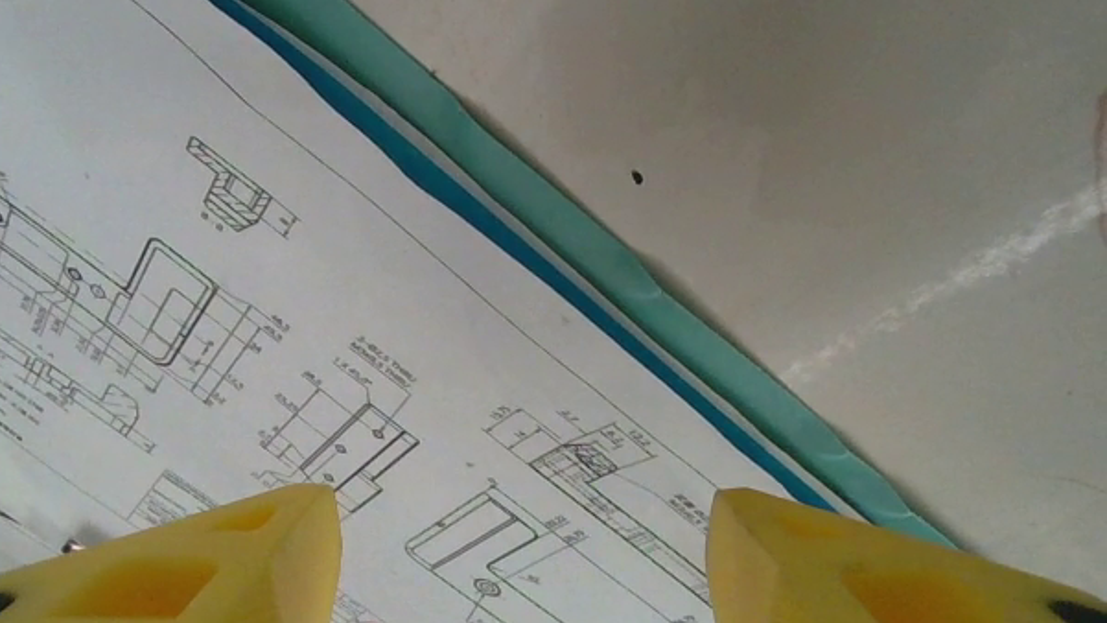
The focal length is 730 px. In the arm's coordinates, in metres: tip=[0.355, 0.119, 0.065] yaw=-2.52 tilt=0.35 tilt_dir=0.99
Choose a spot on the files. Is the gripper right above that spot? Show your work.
Files: pixel (205, 96)
Spot straight below the gripper: (609, 312)
Offset right in the image ≈ -0.078 m
Offset up in the image ≈ 0.031 m
Image right, in the arm's axes = (cos(yaw), sin(yaw)) = (cos(-2.52), sin(-2.52)) = (-0.813, -0.582)
Image up, in the arm's axes = (-sin(yaw), cos(yaw)) = (0.582, -0.813)
Move = offset right · image right + offset up · image up = -0.078 · (-0.813, -0.582) + 0.031 · (0.582, -0.813) = (0.081, 0.020) m
Target = tip + move = (0.355, 0.119) + (0.081, 0.020) = (0.436, 0.139) m
Length of the move = √(0.081² + 0.020²) = 0.083 m
Lined up (within 0.02 m)? 0.083 ≥ 0.02, so no
